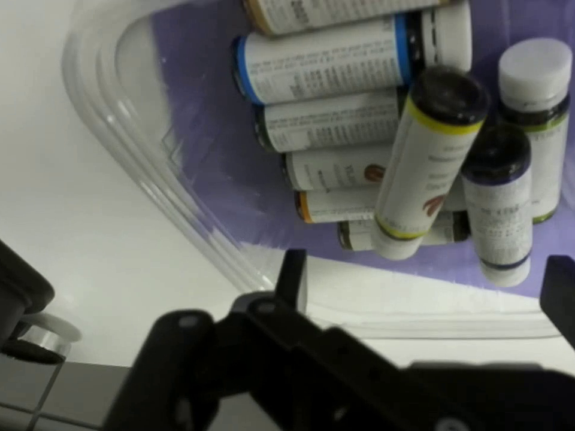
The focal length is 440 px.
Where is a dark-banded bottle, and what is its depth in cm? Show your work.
Position in the image: (497, 216)
Endpoints: (467, 207), (530, 205)
Size in the image = sqrt((530 - 467)^2 + (207 - 205)^2) = 63 px
Real size: about 2.2 cm
Depth = focal length * real size / size in the image = 440 * 2.2 / 63 = 15.4 cm
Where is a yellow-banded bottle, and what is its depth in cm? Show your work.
Position in the image: (429, 168)
Endpoints: (393, 149), (454, 179)
Size in the image = sqrt((454 - 393)^2 + (179 - 149)^2) = 68 px
Real size: about 2.3 cm
Depth = focal length * real size / size in the image = 440 * 2.3 / 68 = 14.9 cm
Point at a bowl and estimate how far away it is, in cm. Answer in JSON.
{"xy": [163, 194], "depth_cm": 25.1}
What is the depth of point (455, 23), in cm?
12.8
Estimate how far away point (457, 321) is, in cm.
34.6
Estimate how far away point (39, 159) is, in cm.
23.9
